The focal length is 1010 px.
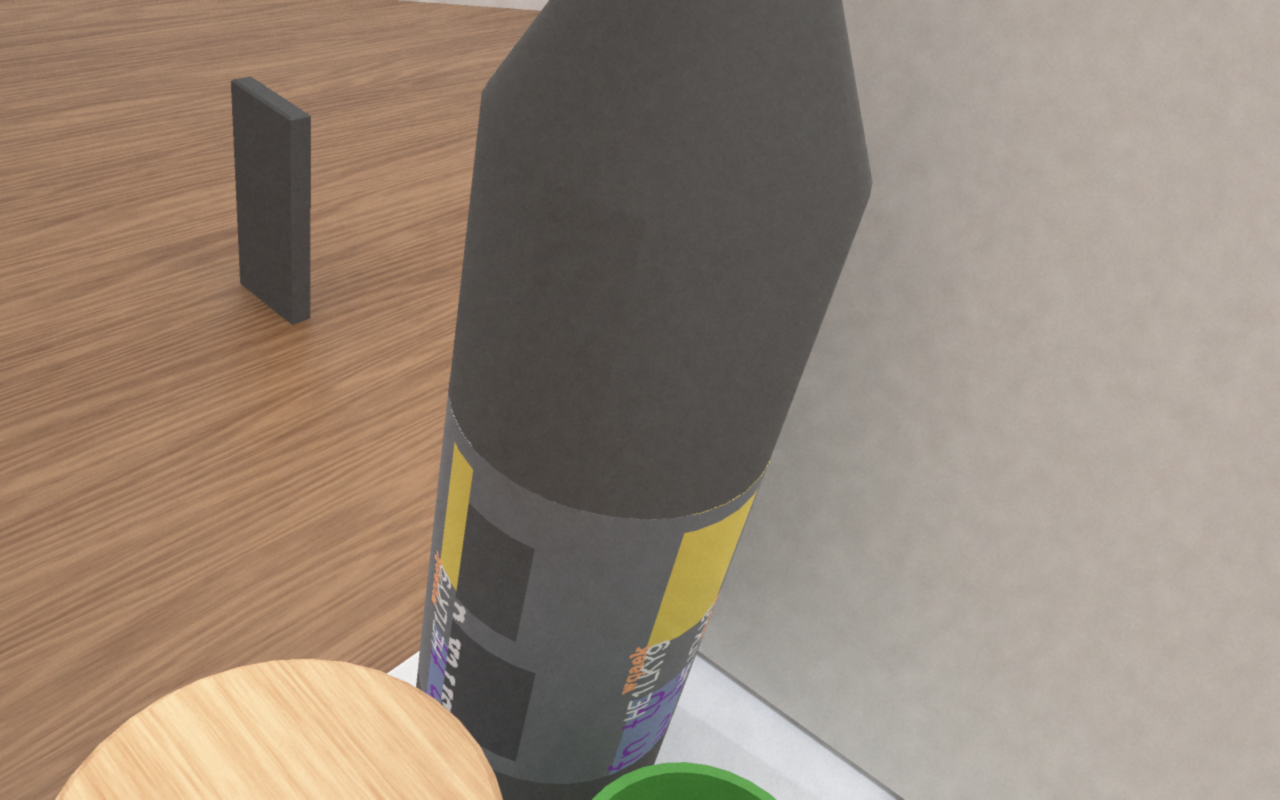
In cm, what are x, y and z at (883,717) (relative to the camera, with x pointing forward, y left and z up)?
(35.9, -8.7, -11.3)

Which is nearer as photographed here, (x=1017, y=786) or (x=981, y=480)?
(x=981, y=480)

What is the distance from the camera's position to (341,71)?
2.586 metres

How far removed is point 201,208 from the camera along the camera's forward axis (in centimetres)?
195.8

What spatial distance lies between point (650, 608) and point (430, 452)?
4.386 feet

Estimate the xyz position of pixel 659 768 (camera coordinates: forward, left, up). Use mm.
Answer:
(269, -5, -98)

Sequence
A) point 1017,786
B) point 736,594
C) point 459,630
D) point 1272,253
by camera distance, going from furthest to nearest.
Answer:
point 736,594, point 1017,786, point 459,630, point 1272,253

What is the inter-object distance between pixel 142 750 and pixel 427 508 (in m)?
1.298

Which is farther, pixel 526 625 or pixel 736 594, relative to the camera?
pixel 736 594

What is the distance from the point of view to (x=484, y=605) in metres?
0.268

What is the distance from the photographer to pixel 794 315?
0.214 m

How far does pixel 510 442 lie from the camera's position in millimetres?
233

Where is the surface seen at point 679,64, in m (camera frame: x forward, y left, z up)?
(0.184, -0.007, 0.061)

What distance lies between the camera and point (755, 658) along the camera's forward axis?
0.386 metres

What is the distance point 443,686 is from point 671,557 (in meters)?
0.096

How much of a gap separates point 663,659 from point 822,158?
0.491ft

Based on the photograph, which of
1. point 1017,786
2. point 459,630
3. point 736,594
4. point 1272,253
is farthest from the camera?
point 736,594

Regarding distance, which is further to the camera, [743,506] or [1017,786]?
[1017,786]

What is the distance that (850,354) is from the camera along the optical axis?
1.002 ft

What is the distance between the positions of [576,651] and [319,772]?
0.087 meters

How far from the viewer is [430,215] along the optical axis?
2.114m

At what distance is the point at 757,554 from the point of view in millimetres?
363

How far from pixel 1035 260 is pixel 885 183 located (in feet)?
0.147
